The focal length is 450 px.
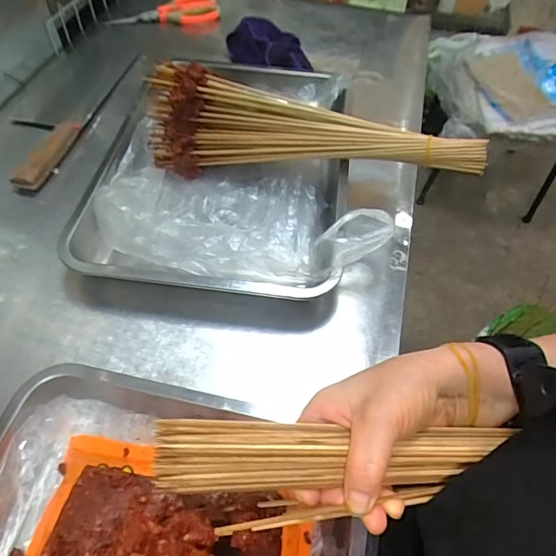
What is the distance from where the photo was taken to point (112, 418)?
1.249ft

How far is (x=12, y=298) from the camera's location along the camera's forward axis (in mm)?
467

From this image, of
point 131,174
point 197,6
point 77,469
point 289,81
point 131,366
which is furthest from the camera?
point 197,6

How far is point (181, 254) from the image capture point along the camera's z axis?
18.09 inches

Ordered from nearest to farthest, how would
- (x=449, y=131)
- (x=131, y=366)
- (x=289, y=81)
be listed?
(x=131, y=366), (x=289, y=81), (x=449, y=131)

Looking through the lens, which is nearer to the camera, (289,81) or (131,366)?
(131,366)

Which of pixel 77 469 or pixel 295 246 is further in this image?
pixel 295 246

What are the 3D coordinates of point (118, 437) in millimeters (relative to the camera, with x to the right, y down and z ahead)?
(-132, 132, 373)

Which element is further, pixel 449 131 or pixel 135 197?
pixel 449 131

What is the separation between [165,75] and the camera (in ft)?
1.817

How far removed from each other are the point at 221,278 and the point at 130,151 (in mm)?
248

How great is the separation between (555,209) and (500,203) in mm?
211

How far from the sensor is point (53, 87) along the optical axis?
30.53 inches

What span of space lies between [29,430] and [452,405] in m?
0.325

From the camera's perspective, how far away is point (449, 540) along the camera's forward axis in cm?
25.3

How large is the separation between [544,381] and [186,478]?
21.3cm

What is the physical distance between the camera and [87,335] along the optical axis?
17.76 inches

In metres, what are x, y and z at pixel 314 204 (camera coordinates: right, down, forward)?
(0.042, -0.086, 0.527)

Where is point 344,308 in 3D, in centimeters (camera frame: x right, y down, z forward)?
(7.1, 3.2, 47.9)

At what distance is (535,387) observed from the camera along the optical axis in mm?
265

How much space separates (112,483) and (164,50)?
2.615 ft

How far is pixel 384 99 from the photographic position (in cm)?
77.2
